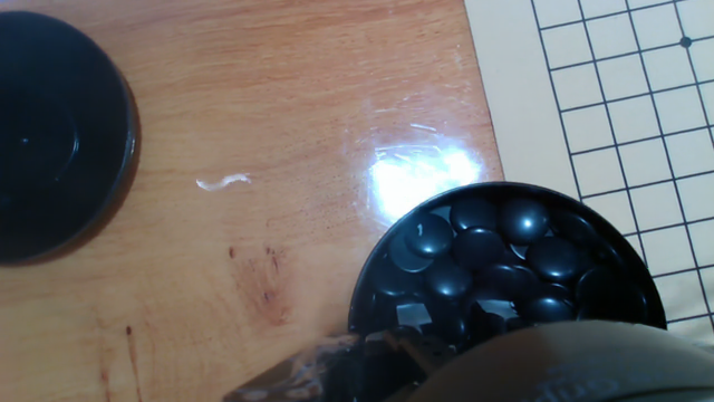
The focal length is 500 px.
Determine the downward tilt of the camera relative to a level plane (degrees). 83 deg.
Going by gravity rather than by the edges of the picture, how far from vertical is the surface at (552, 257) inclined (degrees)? 82 deg.
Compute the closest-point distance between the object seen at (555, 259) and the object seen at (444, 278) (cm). 2.6 cm.
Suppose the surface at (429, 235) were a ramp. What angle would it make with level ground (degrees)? 10 deg.
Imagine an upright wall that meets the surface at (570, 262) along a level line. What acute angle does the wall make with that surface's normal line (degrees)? 7 deg.
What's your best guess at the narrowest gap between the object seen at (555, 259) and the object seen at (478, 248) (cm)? 1.0 cm.
